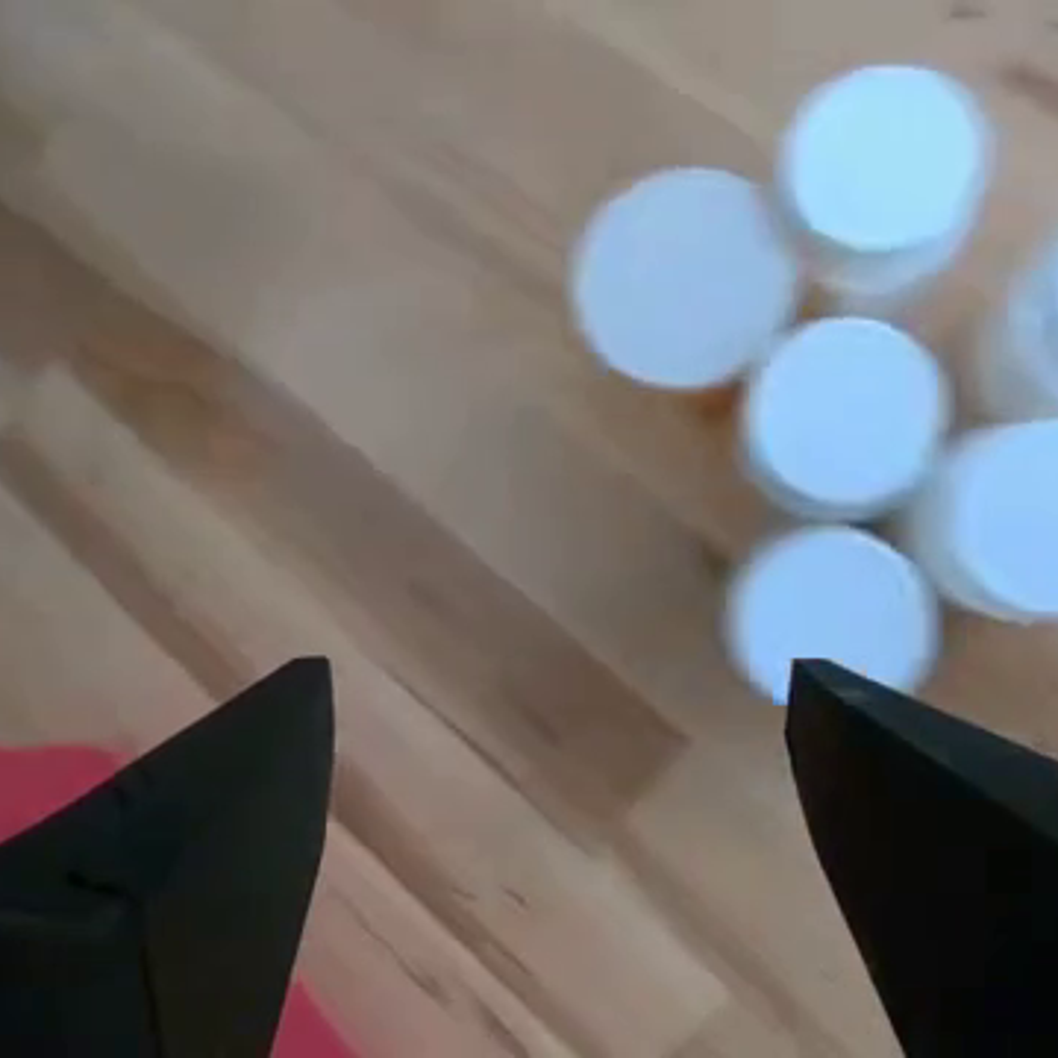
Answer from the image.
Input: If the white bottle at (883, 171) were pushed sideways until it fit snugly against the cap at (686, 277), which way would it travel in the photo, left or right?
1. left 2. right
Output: 1.
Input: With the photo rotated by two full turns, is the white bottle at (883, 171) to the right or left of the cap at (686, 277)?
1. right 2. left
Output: 1.
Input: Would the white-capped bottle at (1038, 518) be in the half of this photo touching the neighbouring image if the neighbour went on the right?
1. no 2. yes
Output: 2.
